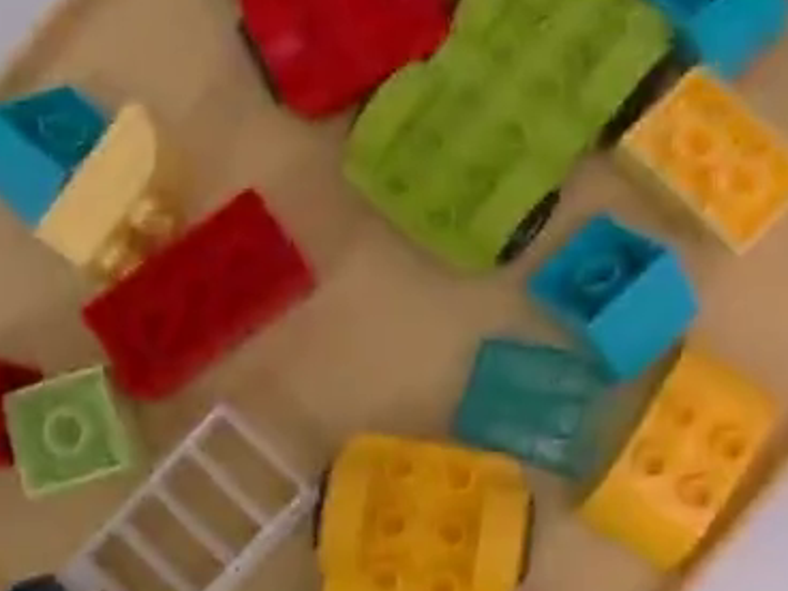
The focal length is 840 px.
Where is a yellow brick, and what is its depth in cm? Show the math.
Pixel: (686, 457)
Edges: (627, 547), (741, 373)
Size in the image = sqrt((741 - 627)^2 + (547 - 373)^2) = 208 px
Real size: about 6.1 cm
Distance = focal length * real size / size in the image = 840 * 6.1 / 208 = 24.6 cm
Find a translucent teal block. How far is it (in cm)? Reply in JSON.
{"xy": [527, 403], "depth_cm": 25.0}
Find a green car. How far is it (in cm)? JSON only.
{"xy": [510, 99], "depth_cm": 24.6}
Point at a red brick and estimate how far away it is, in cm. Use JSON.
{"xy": [195, 296], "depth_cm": 25.3}
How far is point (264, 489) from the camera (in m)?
0.265
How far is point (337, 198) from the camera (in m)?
0.272
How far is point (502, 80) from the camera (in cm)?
24.7
